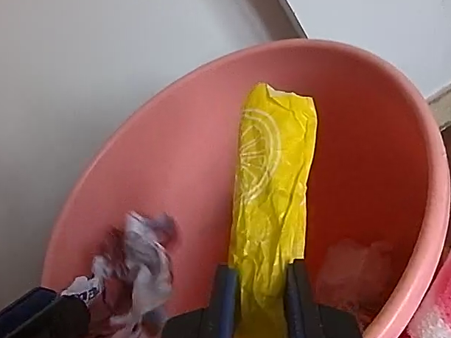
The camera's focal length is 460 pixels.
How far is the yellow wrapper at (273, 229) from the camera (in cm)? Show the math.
Real span ≈ 2.1 cm
Edge pixels: (232, 226), (304, 233)
Span in the image = sqrt((304 - 232)^2 + (233 - 226)^2) = 72 px
Distance from the camera = focal length * real span / span in the image = 460 * 2.1 / 72 = 13.4 cm
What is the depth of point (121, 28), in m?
0.668
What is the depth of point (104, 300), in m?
0.185
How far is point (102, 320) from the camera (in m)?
0.184
